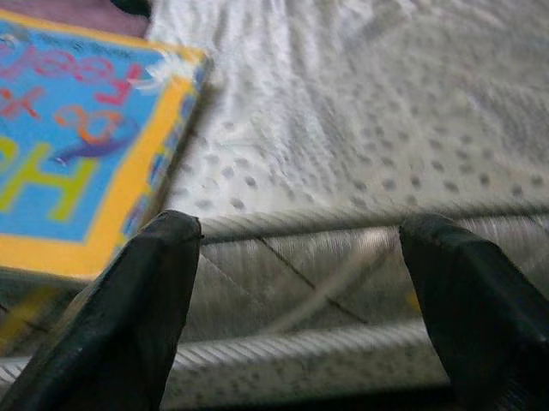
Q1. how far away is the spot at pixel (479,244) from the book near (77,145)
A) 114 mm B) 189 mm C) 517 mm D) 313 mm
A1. B) 189 mm

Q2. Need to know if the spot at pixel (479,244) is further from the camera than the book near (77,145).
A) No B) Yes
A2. A) No

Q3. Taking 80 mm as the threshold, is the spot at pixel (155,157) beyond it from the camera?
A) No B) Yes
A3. B) Yes

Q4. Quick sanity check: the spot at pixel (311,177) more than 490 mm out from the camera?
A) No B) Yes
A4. A) No

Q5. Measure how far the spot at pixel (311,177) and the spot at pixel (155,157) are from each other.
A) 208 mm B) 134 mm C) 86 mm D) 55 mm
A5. C) 86 mm

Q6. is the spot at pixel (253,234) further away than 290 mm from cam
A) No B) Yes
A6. A) No

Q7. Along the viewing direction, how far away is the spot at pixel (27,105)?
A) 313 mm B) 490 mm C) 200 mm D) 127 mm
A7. C) 200 mm

